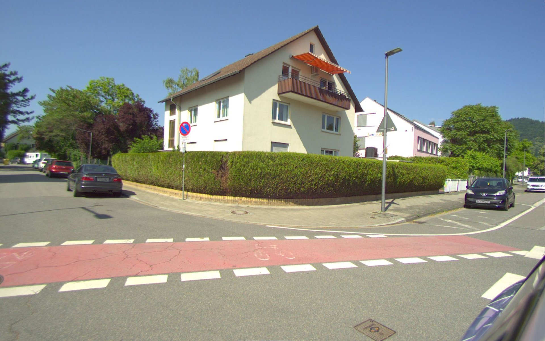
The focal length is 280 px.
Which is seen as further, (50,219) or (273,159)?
(273,159)

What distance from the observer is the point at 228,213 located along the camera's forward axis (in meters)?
8.83

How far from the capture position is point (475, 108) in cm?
4089

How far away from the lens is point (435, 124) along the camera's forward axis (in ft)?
150

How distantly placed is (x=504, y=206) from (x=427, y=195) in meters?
5.01

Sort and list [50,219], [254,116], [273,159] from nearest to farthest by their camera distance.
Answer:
1. [50,219]
2. [273,159]
3. [254,116]

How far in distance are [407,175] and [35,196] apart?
17.2m

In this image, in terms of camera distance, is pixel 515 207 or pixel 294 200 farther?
pixel 515 207

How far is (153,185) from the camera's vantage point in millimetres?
14583

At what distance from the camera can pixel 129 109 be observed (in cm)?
3595

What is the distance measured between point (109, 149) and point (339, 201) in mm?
35361

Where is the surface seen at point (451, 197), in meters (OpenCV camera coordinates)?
(11.43, 1.80, 17.65)

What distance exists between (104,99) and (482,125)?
5499 cm

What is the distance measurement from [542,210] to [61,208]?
19089 mm

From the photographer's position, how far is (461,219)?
971 cm

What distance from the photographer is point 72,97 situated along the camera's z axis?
116ft

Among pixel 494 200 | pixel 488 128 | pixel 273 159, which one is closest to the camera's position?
pixel 273 159

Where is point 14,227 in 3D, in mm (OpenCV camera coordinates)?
(-5342, 1224, 5916)

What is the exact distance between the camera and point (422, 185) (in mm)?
17314

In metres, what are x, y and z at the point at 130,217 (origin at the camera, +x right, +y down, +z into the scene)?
(-3.64, 1.29, 7.45)

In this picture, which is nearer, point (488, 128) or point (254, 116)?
point (254, 116)

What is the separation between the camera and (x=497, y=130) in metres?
38.1

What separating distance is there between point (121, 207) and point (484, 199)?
1525 centimetres
